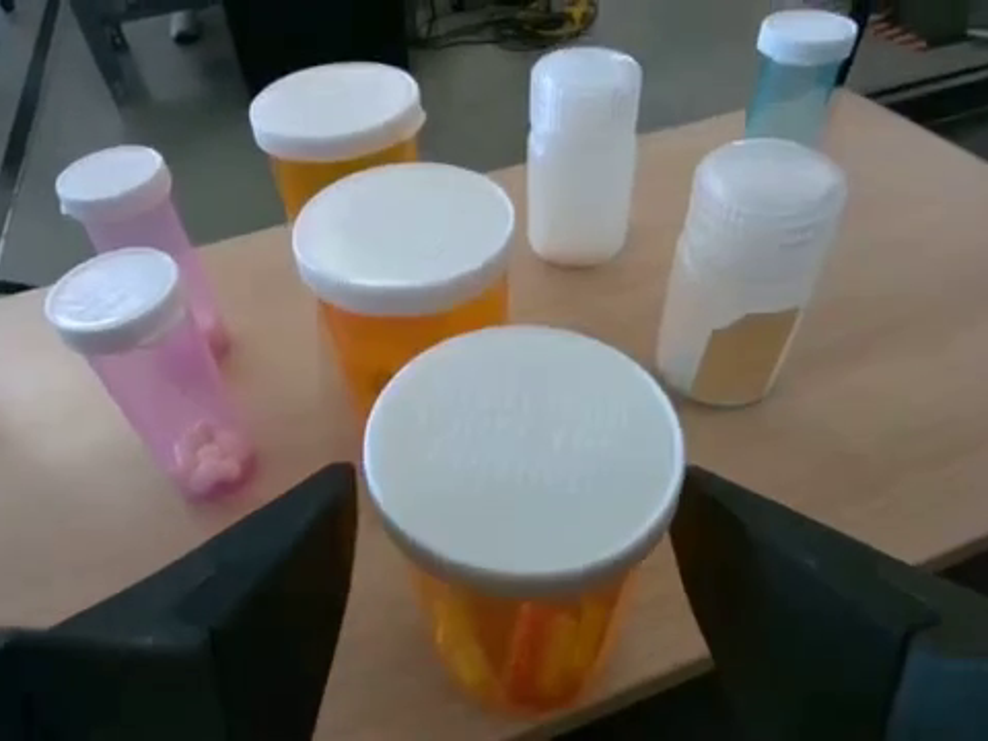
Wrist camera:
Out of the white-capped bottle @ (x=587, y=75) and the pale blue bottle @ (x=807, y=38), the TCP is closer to the white-capped bottle.
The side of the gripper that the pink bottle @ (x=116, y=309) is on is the left.
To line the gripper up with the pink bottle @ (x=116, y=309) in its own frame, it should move 3.0 inches to the left and 0.9 inches up.
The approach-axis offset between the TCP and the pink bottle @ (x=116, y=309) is 1.1 inches.
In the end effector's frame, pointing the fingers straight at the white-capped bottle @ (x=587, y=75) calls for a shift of 1.1 inches to the right and 2.8 inches up.
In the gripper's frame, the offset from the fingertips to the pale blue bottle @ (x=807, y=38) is 3.7 inches to the right, 3.3 inches up and 4.8 inches forward.
